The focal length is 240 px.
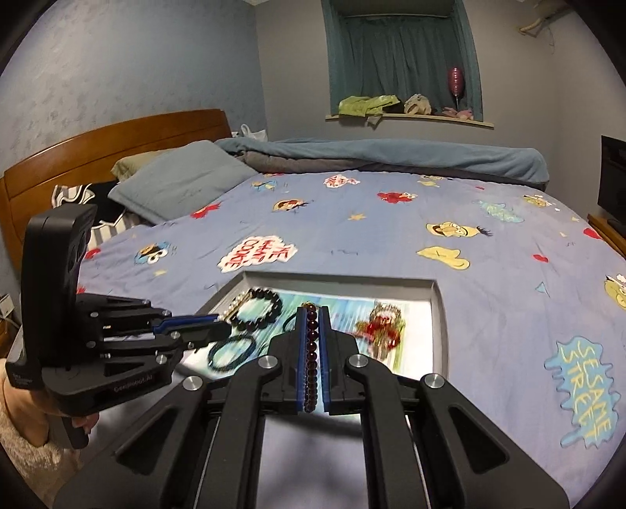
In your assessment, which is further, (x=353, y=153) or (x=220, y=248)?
(x=353, y=153)

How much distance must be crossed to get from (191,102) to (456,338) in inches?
76.54

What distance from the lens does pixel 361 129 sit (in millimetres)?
2014

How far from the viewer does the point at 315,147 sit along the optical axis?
1.176 m

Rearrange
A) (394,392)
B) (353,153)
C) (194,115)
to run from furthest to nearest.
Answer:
1. (194,115)
2. (353,153)
3. (394,392)

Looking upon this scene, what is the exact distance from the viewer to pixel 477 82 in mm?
1312

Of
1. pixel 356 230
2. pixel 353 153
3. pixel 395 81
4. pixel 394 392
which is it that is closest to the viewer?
pixel 394 392

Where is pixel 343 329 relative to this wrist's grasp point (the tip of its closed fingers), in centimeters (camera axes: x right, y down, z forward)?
(3.9, 5.1, 15.0)

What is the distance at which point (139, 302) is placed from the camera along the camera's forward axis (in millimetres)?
165

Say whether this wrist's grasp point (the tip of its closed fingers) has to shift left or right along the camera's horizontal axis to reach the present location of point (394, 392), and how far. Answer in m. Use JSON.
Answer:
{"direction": "right", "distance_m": 0.025}

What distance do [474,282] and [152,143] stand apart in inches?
62.36

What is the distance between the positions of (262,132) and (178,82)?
0.914 m

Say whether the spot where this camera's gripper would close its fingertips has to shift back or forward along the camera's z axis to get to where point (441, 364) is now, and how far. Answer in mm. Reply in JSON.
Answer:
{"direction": "forward", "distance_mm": 51}

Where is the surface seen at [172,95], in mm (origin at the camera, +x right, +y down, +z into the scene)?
(-943, -1103, 1173)

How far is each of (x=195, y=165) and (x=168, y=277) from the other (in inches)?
31.28

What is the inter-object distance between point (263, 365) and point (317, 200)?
71.5 centimetres

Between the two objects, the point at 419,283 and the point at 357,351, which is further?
the point at 419,283

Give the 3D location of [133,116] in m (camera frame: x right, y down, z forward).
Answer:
(-1.052, -0.833, 0.957)

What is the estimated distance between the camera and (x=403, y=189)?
2.583 feet

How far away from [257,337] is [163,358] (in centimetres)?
18.0

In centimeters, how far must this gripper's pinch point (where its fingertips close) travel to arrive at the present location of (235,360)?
17.6

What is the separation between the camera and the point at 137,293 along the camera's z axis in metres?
0.401

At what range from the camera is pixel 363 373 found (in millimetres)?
72

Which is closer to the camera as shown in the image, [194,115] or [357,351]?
[357,351]

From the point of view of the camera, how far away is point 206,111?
1448 millimetres

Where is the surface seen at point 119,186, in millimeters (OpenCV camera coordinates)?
(-817, -304, 764)

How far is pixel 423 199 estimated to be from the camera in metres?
0.679
